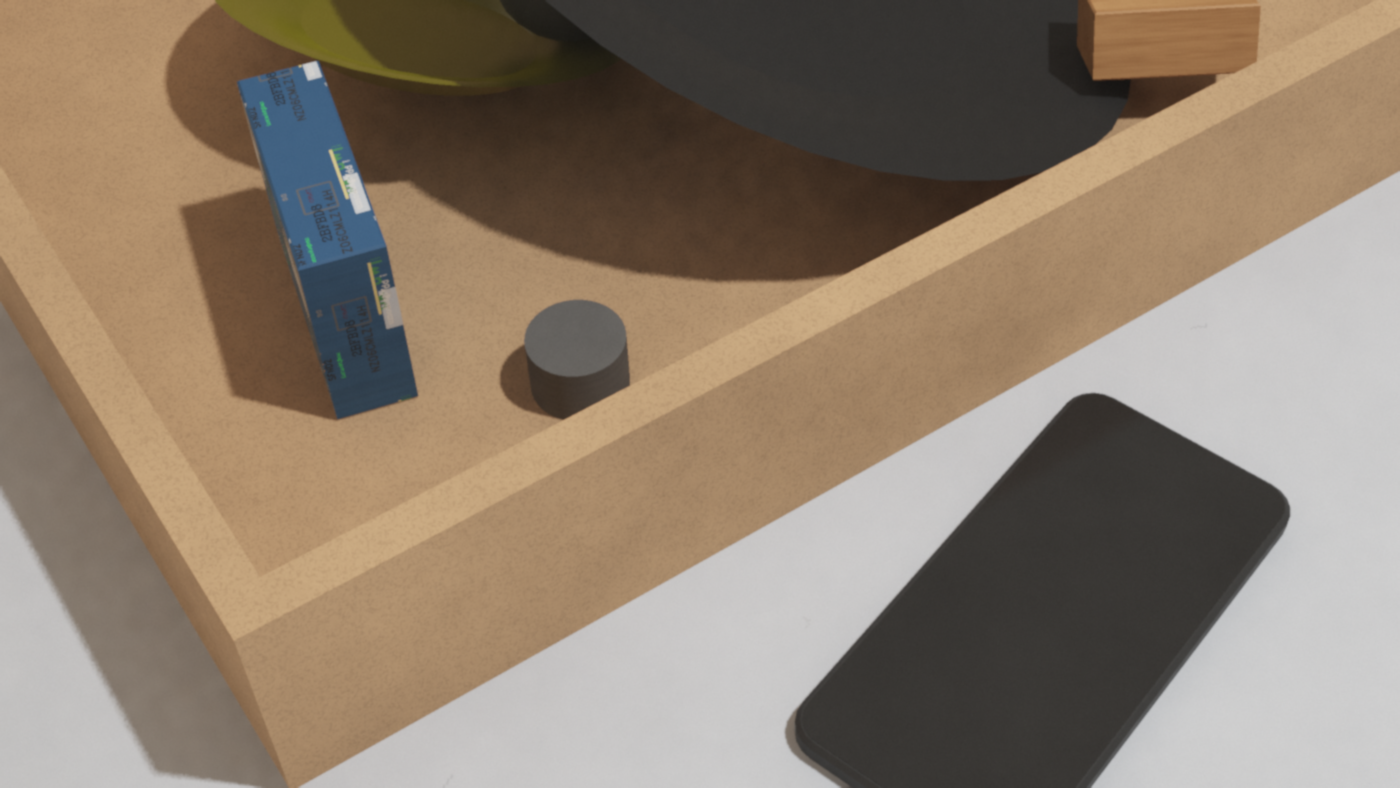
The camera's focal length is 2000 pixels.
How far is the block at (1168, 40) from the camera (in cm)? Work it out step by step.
Real size ≈ 5.9 cm
Opposite edges: (1077, 40), (1257, 40)
Size in pixels = 1257 - 1077 = 180 px
Depth = focal length * real size / size in pixels = 2000 * 5.9 / 180 = 65.6 cm
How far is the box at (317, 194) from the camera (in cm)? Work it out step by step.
Real size ≈ 10.8 cm
Opposite edges: (278, 71), (385, 405)
Size in pixels = sqrt((385 - 278)^2 + (405 - 71)^2) = 351 px
Depth = focal length * real size / size in pixels = 2000 * 10.8 / 351 = 61.5 cm
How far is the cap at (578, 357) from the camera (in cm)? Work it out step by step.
Real size ≈ 3.0 cm
Opposite edges: (528, 365), (627, 351)
Size in pixels = sqrt((627 - 528)^2 + (365 - 351)^2) = 100 px
Depth = focal length * real size / size in pixels = 2000 * 3.0 / 100 = 60.0 cm
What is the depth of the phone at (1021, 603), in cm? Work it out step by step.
Real size ≈ 7.5 cm
Opposite edges: (947, 538), (1146, 713)
Size in pixels = sqrt((1146 - 947)^2 + (713 - 538)^2) = 265 px
Depth = focal length * real size / size in pixels = 2000 * 7.5 / 265 = 56.6 cm
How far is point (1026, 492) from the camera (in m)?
0.586
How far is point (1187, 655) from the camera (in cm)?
55.2
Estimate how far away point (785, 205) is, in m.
0.672
